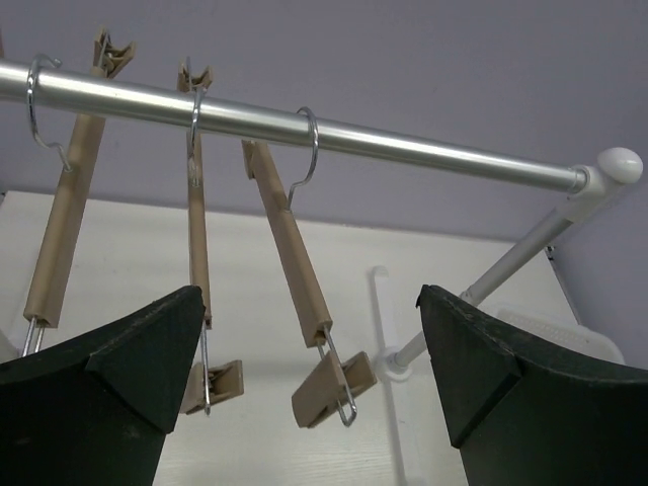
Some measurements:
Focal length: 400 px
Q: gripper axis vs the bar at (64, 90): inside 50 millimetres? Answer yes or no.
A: no
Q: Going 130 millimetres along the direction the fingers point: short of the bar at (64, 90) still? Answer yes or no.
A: no
